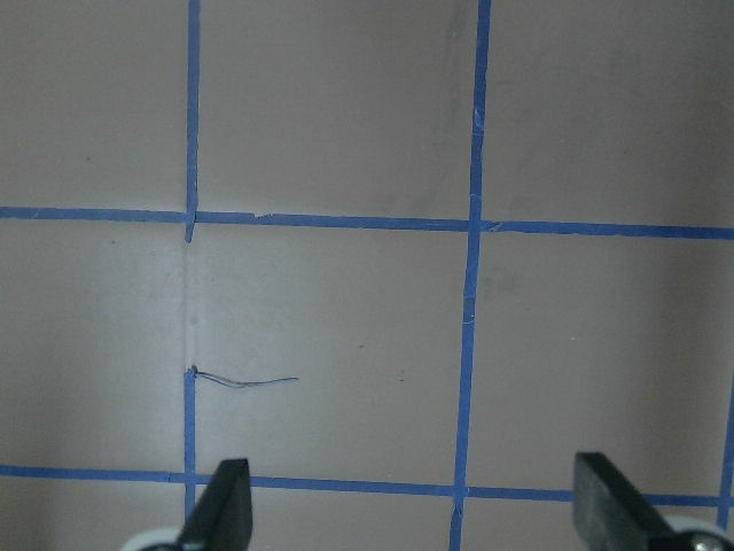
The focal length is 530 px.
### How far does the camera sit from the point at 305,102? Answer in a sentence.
The range from the camera to the point at 305,102 is 454 millimeters.

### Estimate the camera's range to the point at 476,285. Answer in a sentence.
The scene depth at the point at 476,285 is 466 millimeters.

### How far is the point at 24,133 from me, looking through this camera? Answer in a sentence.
From the viewpoint of this photo, the point at 24,133 is 464 millimeters away.

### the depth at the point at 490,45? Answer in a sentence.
The z-distance from the camera to the point at 490,45 is 445 millimeters.

